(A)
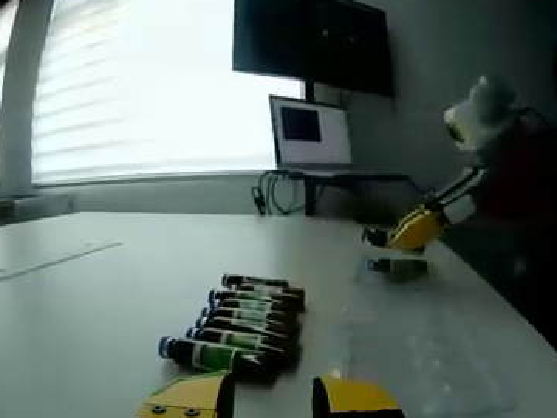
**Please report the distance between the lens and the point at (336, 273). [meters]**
0.381 meters

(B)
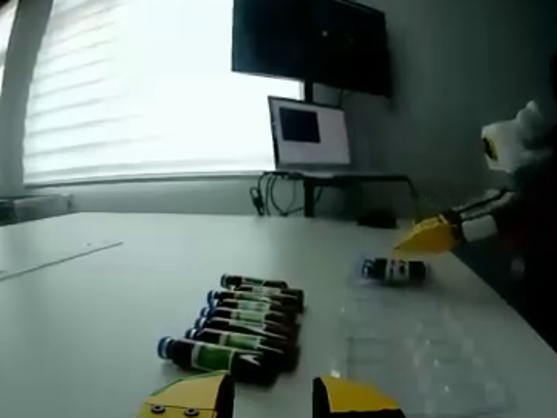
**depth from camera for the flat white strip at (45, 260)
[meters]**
0.405 meters

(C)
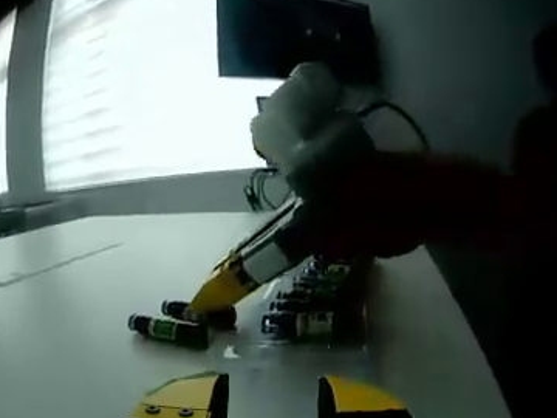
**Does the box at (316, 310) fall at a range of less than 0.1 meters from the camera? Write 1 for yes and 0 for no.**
0

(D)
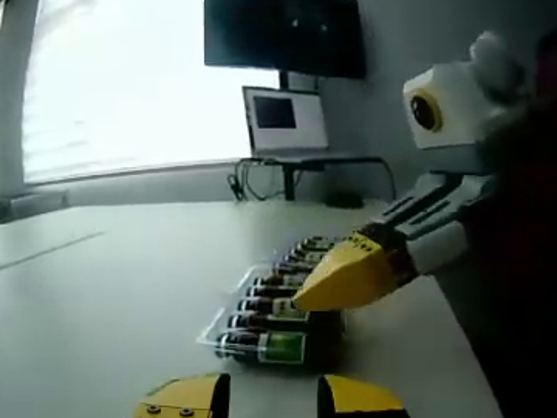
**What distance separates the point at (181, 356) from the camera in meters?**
0.202 meters

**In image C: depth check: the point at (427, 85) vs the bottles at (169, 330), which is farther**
The point at (427, 85)

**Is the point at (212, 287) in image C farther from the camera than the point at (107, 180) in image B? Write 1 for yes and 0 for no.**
0

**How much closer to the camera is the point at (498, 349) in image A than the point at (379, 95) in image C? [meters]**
1.036 meters

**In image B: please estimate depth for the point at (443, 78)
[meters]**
1.169 meters

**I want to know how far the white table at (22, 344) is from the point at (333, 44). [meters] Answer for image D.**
1.303 meters

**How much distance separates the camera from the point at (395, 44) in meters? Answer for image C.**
1.165 meters

